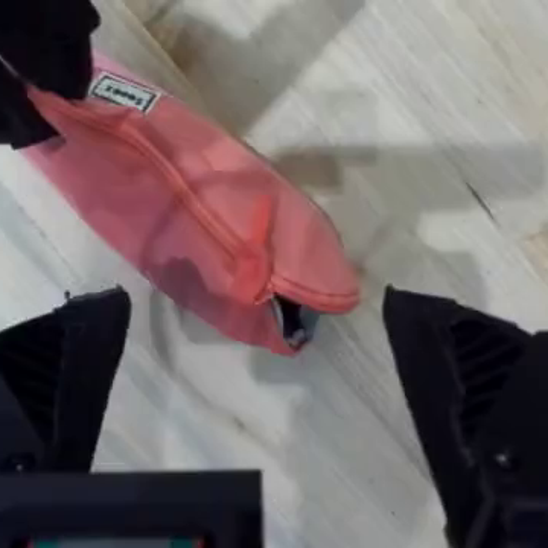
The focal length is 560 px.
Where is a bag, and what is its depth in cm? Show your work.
Position in the image: (224, 235)
Edge pixels: (48, 93), (319, 312)
Apparent size = sqrt((319 - 48)^2 + (312 - 93)^2) = 348 px
Actual size ≈ 16.8 cm
Distance from the camera = focal length * actual size / apparent size = 560 * 16.8 / 348 = 27.0 cm
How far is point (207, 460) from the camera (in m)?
0.384
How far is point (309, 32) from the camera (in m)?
0.331
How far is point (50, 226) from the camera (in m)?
0.367
